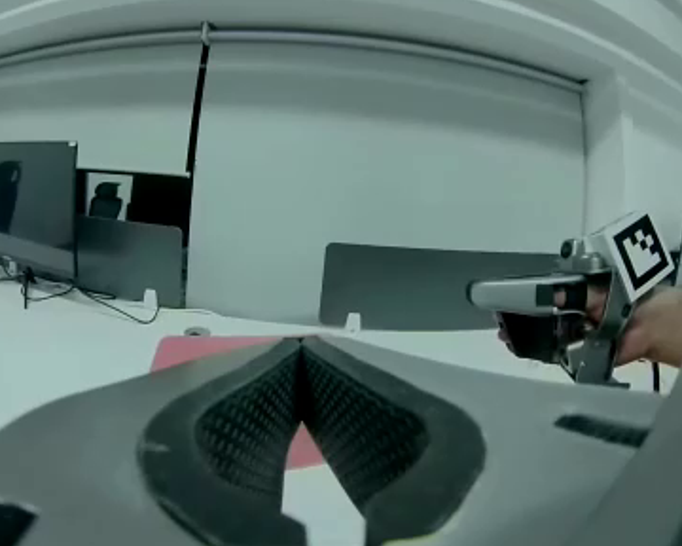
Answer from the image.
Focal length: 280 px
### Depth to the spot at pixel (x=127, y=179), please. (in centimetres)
91.4 centimetres

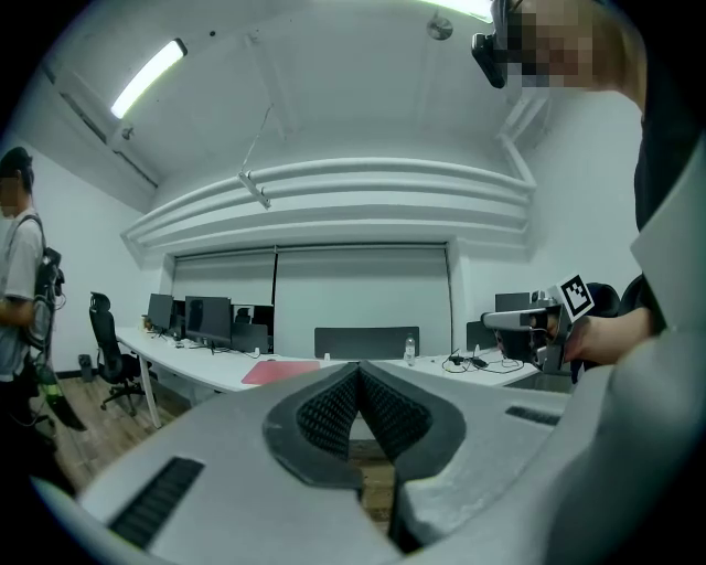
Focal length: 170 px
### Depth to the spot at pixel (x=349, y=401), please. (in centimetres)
9.2 centimetres

